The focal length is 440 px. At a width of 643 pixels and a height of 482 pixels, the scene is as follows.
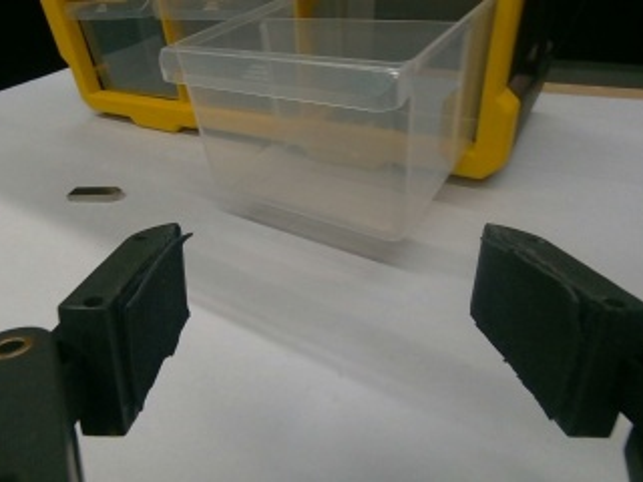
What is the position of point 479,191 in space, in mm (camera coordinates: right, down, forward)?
(96, -30, 273)

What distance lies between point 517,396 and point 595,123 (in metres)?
0.27

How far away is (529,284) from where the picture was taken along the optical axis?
84 millimetres

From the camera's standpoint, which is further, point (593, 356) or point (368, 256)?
point (368, 256)

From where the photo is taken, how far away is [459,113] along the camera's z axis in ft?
0.71

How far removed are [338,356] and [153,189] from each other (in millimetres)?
192

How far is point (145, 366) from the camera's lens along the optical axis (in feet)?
0.25

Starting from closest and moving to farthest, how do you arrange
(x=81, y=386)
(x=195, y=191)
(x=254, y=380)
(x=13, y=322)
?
(x=81, y=386) < (x=254, y=380) < (x=13, y=322) < (x=195, y=191)

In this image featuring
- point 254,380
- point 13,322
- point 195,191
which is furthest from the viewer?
point 195,191

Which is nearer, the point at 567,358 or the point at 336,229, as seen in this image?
the point at 567,358

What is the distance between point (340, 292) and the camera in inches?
8.14

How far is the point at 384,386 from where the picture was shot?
6.47 inches

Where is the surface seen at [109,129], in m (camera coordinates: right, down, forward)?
(-0.198, -0.104, 0.396)

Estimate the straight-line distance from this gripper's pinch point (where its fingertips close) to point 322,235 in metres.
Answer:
0.13

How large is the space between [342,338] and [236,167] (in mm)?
104

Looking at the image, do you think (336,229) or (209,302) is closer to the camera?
(209,302)

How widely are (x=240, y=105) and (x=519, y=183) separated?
18.0cm

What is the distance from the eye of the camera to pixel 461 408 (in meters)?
0.16

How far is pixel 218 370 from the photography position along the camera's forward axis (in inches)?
6.78

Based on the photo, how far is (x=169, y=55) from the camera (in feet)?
0.62

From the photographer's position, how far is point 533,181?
27.8 centimetres

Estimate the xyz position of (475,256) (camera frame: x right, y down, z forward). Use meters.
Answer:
(0.076, 0.008, 0.223)

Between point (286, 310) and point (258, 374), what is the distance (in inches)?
1.42

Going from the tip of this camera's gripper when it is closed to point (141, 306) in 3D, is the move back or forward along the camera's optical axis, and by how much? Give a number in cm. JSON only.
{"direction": "back", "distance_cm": 3.9}

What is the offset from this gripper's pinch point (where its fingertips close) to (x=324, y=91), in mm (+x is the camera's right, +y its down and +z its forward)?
(-1, -60, 44)

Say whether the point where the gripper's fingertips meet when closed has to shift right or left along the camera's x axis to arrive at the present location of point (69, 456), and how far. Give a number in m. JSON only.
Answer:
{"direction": "left", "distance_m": 0.029}

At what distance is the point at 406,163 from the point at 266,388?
0.10 m
